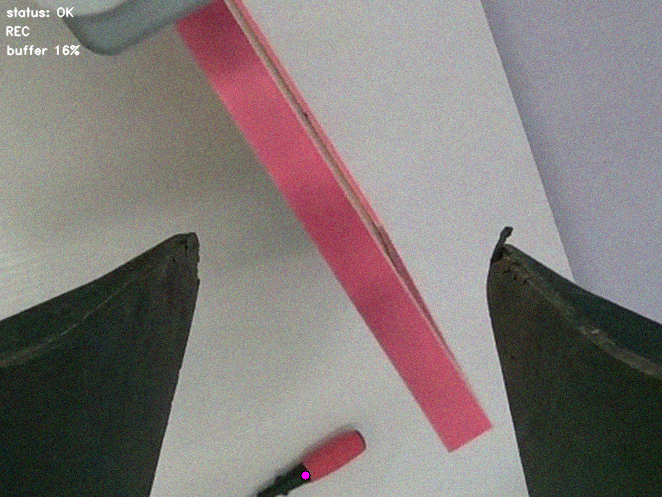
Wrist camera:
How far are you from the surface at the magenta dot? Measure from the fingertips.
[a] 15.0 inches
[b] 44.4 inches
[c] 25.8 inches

a

